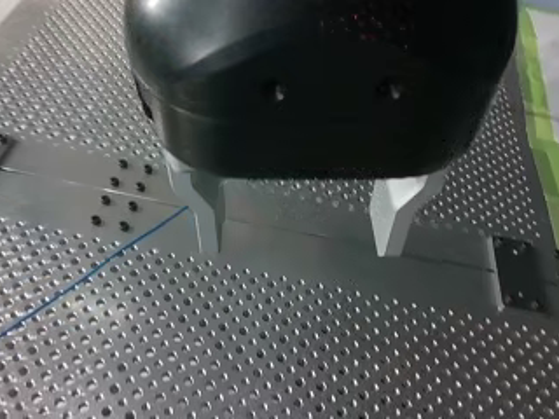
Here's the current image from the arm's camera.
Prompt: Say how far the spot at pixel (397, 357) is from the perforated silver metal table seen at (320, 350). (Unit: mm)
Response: 76 millimetres.

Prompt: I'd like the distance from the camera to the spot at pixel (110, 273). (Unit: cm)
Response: 52.4 centimetres.

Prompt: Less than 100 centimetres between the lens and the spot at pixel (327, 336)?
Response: Yes.

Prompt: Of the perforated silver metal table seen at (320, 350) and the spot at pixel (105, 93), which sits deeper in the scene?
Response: The spot at pixel (105, 93).

